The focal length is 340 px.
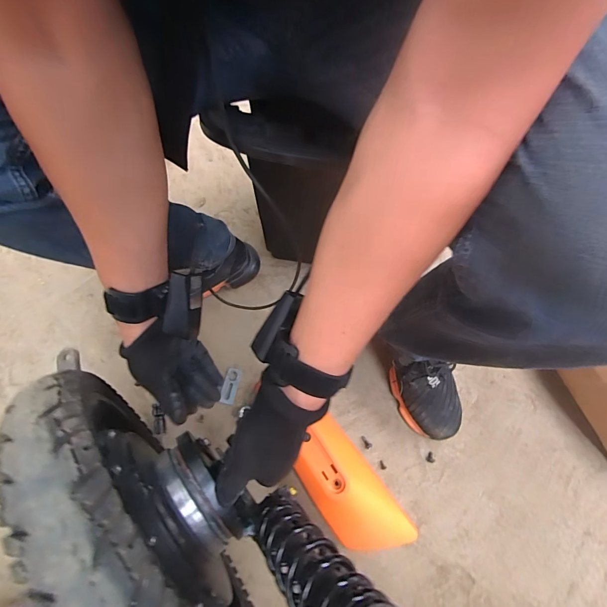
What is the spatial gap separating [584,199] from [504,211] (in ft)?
0.13

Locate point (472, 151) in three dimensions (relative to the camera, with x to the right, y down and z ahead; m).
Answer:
(0.086, -0.077, 0.174)

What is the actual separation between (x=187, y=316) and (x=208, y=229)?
229 millimetres

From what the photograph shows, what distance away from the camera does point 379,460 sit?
1.870 feet

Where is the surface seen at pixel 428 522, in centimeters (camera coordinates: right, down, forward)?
(19.7, 34.4, 54.1)

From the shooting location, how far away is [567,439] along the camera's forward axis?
1.929 feet

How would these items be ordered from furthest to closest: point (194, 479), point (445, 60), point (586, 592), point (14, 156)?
point (586, 592), point (194, 479), point (14, 156), point (445, 60)

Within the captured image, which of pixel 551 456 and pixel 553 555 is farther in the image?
pixel 551 456

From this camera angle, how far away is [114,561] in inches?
7.87

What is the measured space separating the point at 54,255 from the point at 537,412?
0.77 metres

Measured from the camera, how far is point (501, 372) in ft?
2.05

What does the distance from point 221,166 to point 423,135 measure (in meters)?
0.70

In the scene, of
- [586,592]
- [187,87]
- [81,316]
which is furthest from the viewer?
[81,316]

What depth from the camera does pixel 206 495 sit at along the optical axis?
1.111 ft

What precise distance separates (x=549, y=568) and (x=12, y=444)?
70.3cm

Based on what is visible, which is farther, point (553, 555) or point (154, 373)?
point (553, 555)

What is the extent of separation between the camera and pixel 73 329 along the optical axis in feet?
2.14

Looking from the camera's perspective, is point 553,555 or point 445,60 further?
point 553,555

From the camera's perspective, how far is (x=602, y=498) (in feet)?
1.81

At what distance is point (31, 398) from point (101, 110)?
0.23m

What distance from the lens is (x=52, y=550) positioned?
0.20 meters

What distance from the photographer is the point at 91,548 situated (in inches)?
7.83

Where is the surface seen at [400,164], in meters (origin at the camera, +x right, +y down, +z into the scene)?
(0.055, -0.078, 0.194)
